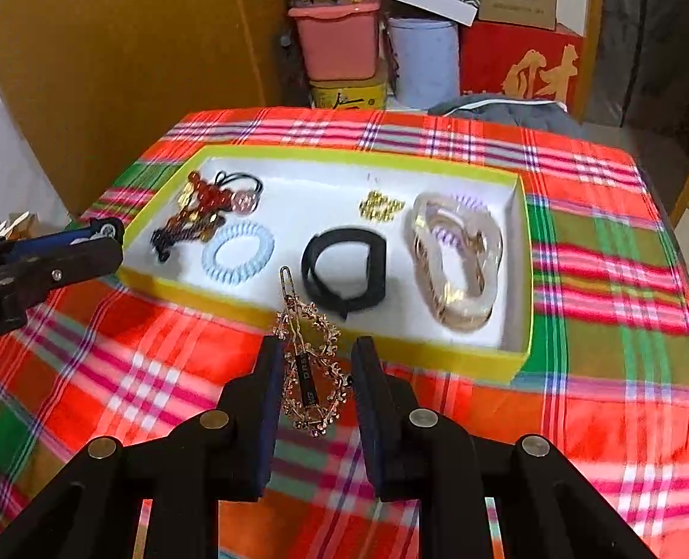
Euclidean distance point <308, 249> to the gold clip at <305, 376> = 13.0 cm
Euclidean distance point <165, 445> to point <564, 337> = 22.0 cm
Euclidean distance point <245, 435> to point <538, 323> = 19.6 cm
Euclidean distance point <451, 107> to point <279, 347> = 89.3 cm
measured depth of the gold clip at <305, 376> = 12.3 cm
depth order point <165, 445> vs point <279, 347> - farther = point <279, 347>
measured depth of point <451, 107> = 82.9 cm
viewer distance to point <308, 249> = 24.2 cm
